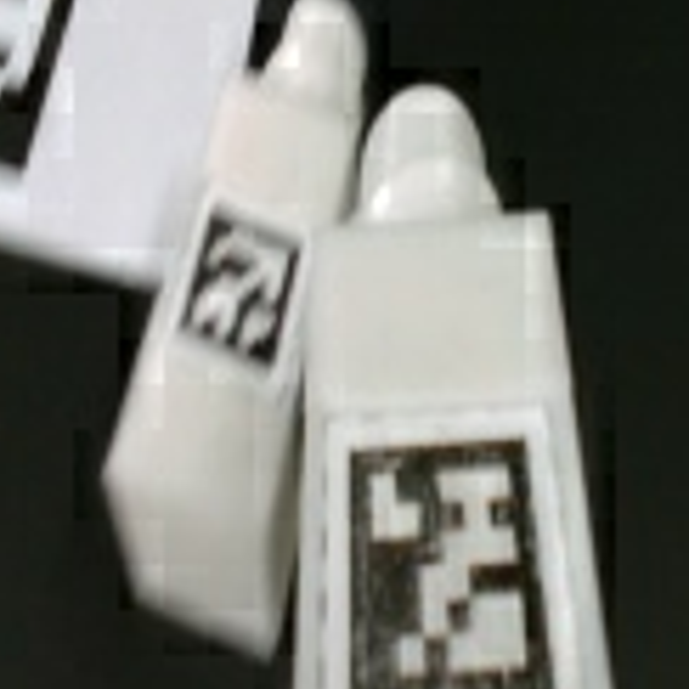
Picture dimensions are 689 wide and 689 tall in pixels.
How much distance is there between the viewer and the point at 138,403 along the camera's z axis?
0.172 m

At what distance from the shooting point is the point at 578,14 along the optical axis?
9.74 inches

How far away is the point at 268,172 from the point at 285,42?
2.8 cm

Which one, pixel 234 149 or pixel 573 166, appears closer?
pixel 234 149

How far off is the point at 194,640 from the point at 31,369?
0.182 ft

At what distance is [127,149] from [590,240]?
11.6 centimetres

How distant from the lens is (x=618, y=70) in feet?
0.788

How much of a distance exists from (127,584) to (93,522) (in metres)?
0.012

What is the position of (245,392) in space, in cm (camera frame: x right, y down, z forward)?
(-1.9, 0.5, 16.9)

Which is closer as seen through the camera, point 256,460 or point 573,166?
point 256,460

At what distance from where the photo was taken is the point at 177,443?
169 mm

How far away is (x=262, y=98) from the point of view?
196mm

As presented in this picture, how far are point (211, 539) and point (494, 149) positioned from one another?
3.96 inches

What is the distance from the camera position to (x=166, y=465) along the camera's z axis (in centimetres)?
16.8

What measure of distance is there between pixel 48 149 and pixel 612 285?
0.459 feet

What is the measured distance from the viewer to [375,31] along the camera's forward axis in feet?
0.799

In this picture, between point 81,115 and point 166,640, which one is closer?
point 166,640

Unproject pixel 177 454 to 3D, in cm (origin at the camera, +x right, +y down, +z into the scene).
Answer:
(-3.1, 1.2, 16.8)

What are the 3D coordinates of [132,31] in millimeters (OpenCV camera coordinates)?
(-55, -46, 241)

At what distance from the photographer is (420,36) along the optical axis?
0.243m

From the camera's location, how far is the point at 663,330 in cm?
20.9
